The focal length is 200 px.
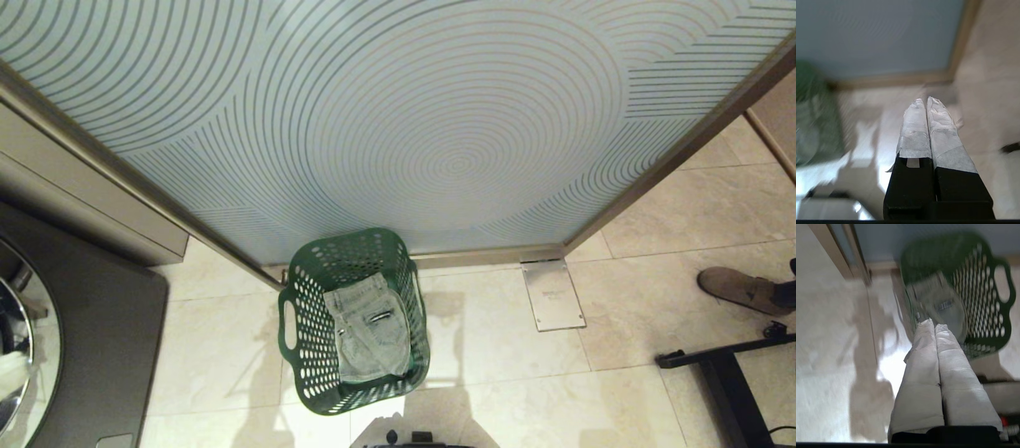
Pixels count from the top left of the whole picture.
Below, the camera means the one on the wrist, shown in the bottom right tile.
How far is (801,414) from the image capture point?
814 mm

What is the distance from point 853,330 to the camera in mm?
845

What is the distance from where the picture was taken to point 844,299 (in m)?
0.85

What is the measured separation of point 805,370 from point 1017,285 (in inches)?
39.26

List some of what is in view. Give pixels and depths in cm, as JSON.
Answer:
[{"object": "basket", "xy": [983, 305], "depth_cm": 68.1}]

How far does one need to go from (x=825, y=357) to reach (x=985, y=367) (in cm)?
68.3

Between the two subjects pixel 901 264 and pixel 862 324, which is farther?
pixel 862 324

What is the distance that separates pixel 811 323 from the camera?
837 mm

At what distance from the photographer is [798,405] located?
81.6 cm

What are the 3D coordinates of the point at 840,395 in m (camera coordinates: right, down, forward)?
(-0.273, 0.243, 0.826)

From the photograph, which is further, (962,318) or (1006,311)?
(962,318)

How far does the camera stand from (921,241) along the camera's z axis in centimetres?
60.9

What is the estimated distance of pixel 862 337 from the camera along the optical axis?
84.5 centimetres

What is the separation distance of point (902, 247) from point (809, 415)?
0.73m

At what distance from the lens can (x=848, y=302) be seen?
85.0 cm

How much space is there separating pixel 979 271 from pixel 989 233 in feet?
0.38

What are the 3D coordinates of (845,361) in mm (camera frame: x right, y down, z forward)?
(-256, 104, 835)

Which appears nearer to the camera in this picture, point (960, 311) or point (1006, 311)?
point (1006, 311)
